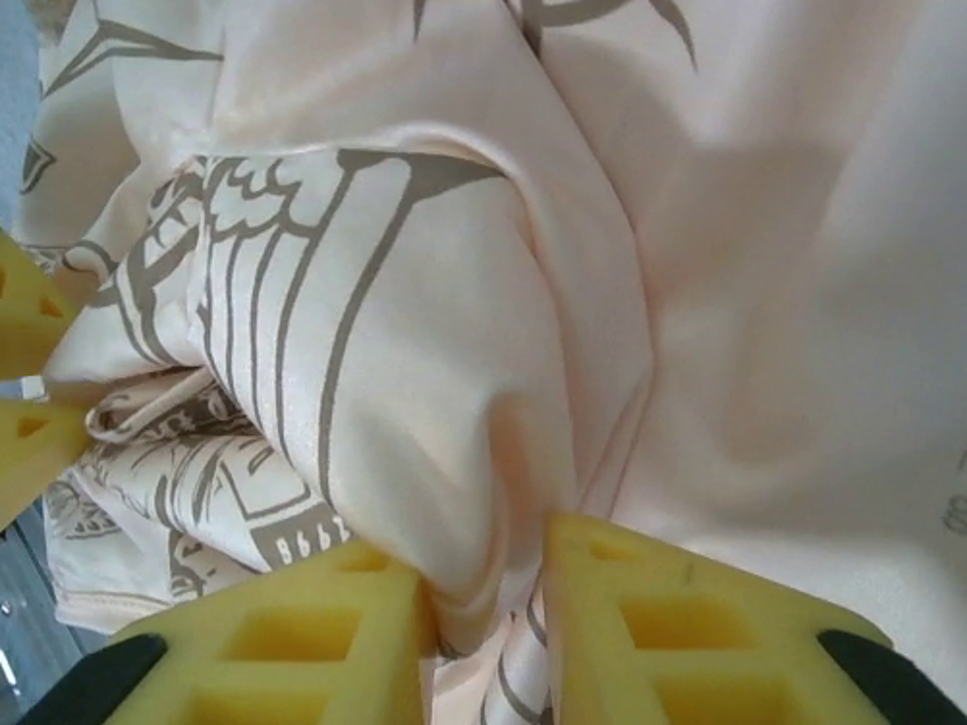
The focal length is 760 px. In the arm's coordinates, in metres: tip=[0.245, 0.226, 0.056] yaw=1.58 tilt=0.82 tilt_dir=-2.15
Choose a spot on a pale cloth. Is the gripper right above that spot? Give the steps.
Pale cloth: pixel (504, 166)
Going straight down, the gripper lands at: (491, 554)
Error right in the picture ≈ -0.006 m
Error up in the picture ≈ 0.049 m
Picture right, in the arm's axes = (cos(yaw), sin(yaw)) = (cos(1.58), sin(1.58)) = (-0.009, 1.000)
Picture up, in the arm's axes = (-sin(yaw), cos(yaw)) = (-1.000, -0.009)
Move = error right × picture right + error up × picture up = -0.006 × (-0.009, 1.000) + 0.049 × (-1.000, -0.009) = (-0.049, -0.006) m
Target = tip + move = (0.245, 0.226) + (-0.049, -0.006) = (0.196, 0.220) m
Length of the move = √((-0.049)² + (-0.006)²) = 0.049 m
Lined up (within 0.02 m)? 0.049 ≥ 0.02, so no
